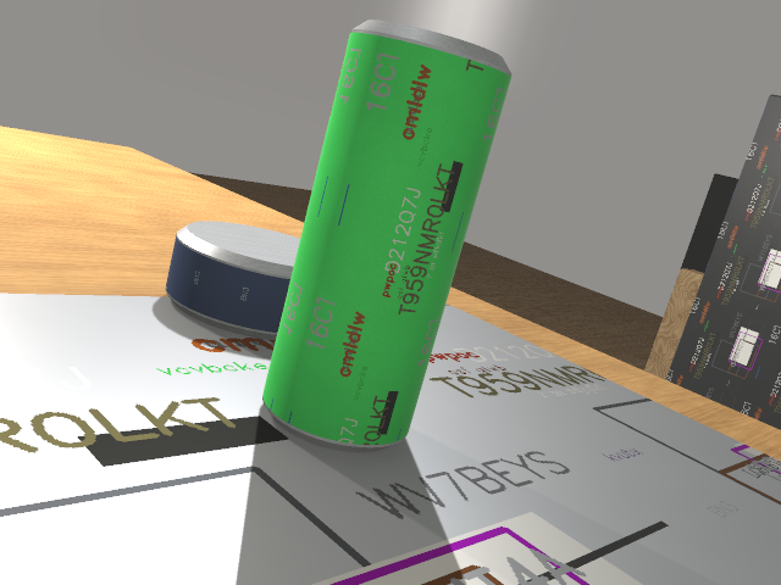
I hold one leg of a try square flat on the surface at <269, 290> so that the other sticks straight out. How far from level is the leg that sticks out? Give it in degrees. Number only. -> 0
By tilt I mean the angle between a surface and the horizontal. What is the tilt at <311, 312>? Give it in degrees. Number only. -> 90
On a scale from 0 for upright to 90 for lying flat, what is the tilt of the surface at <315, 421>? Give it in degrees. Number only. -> 0
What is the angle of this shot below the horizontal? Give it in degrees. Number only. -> 12
